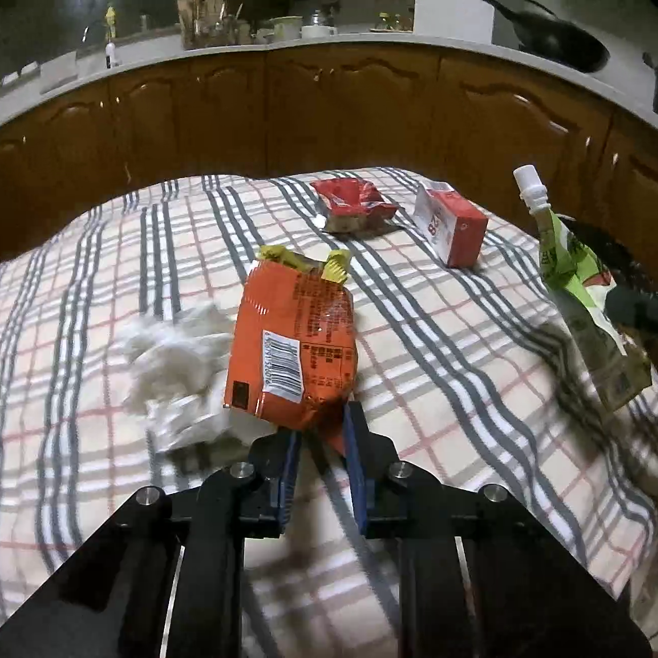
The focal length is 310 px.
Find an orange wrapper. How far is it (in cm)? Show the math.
Location: (291, 350)
Edge pixels: (234, 335), (356, 359)
Size in pixels = sqrt((356 - 234)^2 + (359 - 335)^2) = 124 px
True size: about 4.7 cm
Distance from the camera = focal length * true size / size in pixels = 310 * 4.7 / 124 = 11.8 cm
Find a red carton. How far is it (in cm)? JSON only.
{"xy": [451, 228], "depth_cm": 22.5}
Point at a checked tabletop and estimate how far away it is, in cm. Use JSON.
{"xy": [461, 365], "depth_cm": 17.4}
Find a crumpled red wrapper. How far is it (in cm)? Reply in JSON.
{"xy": [352, 205], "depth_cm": 26.4}
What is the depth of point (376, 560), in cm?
10.5
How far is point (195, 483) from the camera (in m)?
0.125
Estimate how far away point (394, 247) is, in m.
0.260
